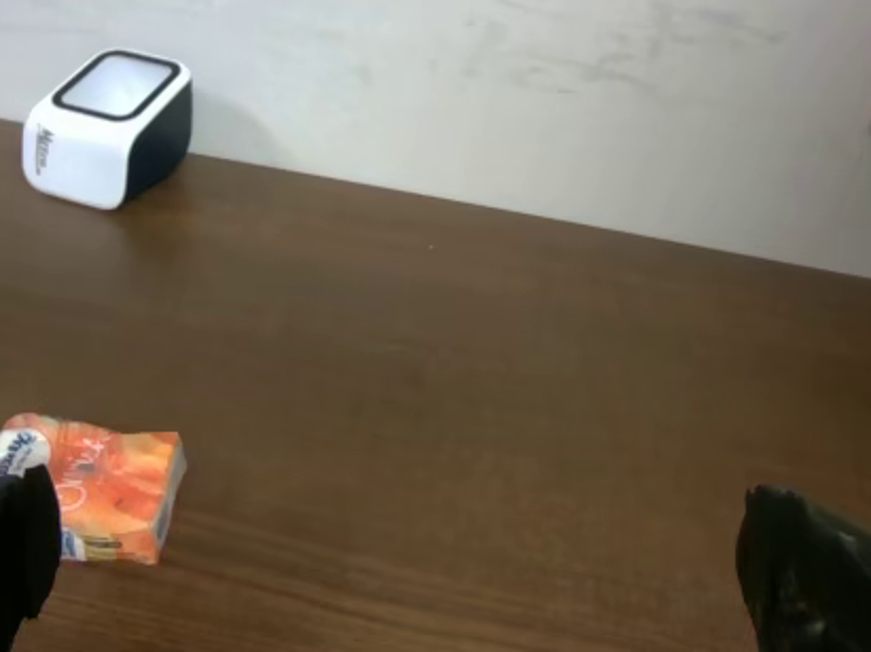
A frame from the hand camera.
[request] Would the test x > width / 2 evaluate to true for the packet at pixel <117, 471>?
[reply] No
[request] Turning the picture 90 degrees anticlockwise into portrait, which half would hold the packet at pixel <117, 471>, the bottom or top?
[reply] Bottom
